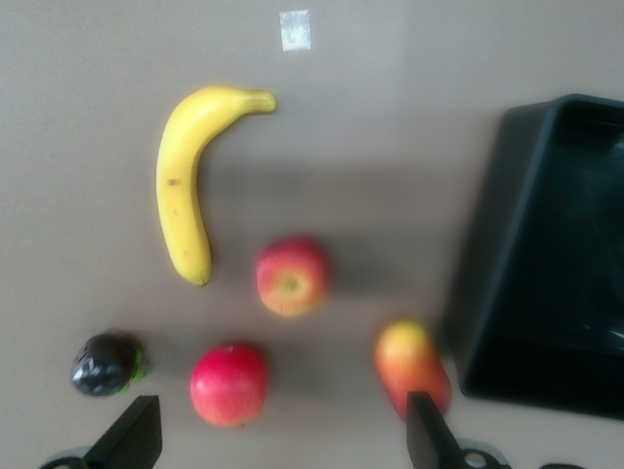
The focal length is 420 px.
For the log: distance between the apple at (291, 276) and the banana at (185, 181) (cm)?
Approximately 12.2 cm
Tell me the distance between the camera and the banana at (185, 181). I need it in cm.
Approximately 36.1 cm
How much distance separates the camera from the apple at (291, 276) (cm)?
Approximately 36.0 cm
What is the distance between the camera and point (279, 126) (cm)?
Approximately 37.5 cm
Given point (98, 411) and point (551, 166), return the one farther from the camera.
Point (98, 411)
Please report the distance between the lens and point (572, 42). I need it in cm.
Approximately 34.6 cm
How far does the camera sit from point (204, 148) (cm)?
Approximately 38.3 cm
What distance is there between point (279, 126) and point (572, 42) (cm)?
Approximately 25.4 cm
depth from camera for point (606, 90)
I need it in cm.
Approximately 35.7 cm
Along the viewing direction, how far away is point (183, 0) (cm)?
Approximately 34.6 cm
